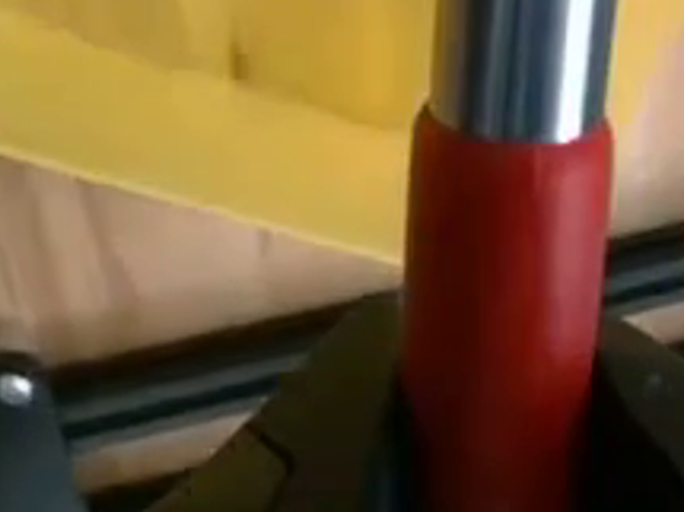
How do the spot at 179,335 and the spot at 284,46 compare, which is closer to the camera?
spot at 284,46
Check if the spot at 481,294 is closer to camera than the spot at 424,49.
yep
How much distance separates the camera from the spot at 431,399, in inches? Just the number.
3.2
What's the z-distance of the spot at 62,68 from the camera, in inches? Just the number.
10.5
I want to know how far the spot at 345,459 is from the camera. Give it in inches. Just the number.
2.8
